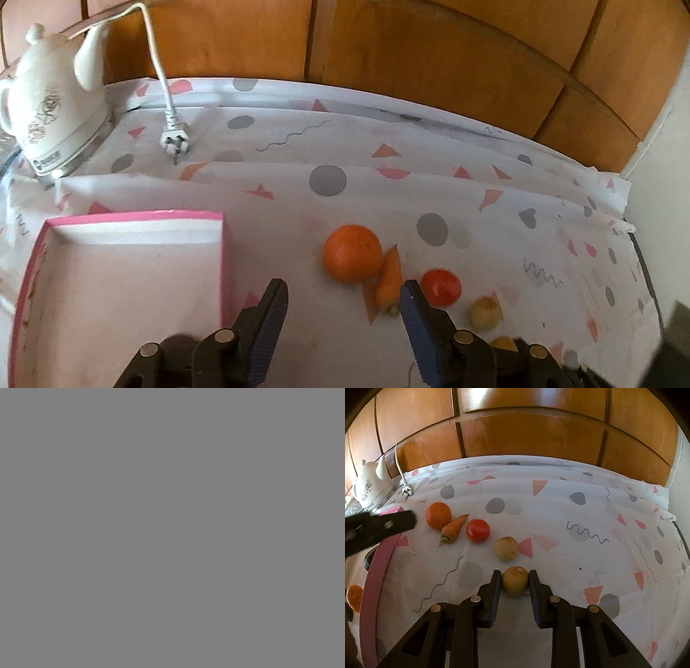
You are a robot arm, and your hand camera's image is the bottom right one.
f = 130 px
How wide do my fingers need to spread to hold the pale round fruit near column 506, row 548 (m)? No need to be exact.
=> 0.03 m.
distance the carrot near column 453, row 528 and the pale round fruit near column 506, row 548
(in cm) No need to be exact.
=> 8 cm.
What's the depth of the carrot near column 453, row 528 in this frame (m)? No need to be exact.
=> 0.16 m.
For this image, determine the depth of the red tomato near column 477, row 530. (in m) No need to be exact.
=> 0.15 m.
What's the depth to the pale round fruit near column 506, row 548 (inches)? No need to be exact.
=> 5 in.
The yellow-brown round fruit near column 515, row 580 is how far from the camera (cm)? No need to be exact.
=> 11 cm.
